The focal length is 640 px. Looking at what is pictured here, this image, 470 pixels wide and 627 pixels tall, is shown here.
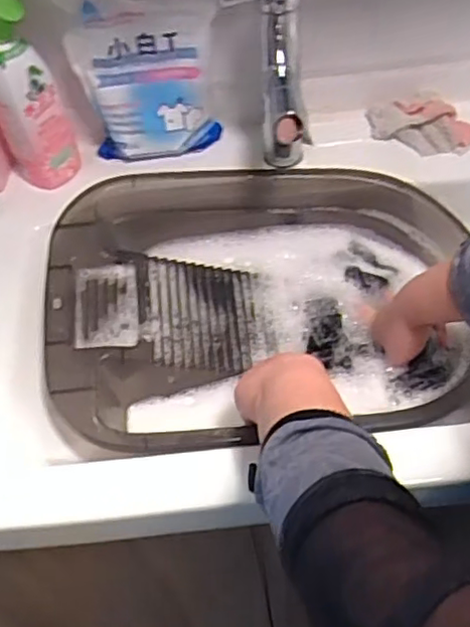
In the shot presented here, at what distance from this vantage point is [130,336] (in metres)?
0.645

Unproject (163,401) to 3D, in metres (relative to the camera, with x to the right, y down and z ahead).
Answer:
(-0.076, 0.095, 0.679)

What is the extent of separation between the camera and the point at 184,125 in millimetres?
798

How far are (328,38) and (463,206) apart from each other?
250 millimetres

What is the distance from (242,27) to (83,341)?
0.386m

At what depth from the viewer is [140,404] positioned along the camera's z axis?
680 mm

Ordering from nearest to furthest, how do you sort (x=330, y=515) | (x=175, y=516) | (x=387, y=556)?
1. (x=387, y=556)
2. (x=330, y=515)
3. (x=175, y=516)

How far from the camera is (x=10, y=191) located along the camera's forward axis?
818 mm

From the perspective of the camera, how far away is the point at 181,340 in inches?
26.27

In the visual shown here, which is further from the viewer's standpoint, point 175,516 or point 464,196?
point 464,196

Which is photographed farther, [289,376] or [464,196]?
[464,196]

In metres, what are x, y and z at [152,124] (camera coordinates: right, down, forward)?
(-0.097, -0.220, 0.784)

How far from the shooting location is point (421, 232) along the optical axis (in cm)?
77.0

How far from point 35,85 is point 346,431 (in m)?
0.539

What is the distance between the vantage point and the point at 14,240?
2.579 feet

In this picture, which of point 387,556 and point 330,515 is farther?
point 330,515

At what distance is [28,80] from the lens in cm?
71.2

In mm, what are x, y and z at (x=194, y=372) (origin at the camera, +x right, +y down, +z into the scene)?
(-42, 63, 667)

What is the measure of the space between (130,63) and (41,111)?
0.366 ft

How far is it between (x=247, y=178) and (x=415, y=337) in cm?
27.6

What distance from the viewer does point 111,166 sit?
835mm

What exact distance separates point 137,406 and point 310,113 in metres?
0.435

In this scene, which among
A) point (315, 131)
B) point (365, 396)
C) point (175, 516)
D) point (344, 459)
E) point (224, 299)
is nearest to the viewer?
point (344, 459)
